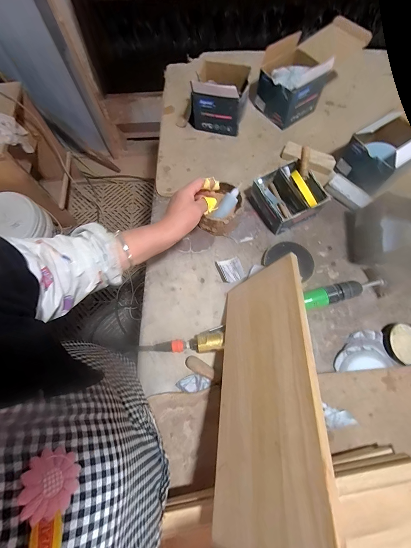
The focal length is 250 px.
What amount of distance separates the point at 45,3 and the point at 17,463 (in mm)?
1635

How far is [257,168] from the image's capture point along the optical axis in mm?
720

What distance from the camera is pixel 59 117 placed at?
159.2 centimetres

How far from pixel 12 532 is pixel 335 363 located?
0.555 metres

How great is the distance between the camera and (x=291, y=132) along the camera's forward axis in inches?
29.25

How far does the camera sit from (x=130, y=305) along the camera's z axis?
4.695ft

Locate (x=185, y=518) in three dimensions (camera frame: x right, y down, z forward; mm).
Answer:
(-30, 372, 385)

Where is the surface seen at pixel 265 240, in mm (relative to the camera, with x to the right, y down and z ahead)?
(153, -87, 647)

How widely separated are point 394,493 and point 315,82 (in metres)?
0.886

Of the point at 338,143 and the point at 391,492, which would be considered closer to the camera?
the point at 391,492

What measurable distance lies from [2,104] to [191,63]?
92.8cm

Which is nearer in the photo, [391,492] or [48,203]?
[391,492]

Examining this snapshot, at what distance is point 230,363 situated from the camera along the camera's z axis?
0.461 meters

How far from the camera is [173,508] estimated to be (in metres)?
0.399

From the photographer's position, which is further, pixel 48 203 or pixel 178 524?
pixel 48 203

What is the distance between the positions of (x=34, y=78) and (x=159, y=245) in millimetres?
1727

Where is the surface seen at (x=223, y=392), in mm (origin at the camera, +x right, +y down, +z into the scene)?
(31, 207, 439)

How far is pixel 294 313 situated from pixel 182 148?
0.610m

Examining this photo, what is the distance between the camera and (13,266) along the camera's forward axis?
0.983ft

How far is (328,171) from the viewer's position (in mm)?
692

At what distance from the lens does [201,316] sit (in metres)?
0.582

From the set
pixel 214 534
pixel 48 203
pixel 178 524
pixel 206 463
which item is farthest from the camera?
pixel 48 203

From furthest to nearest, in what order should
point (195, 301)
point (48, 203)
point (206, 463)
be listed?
point (48, 203) > point (195, 301) > point (206, 463)
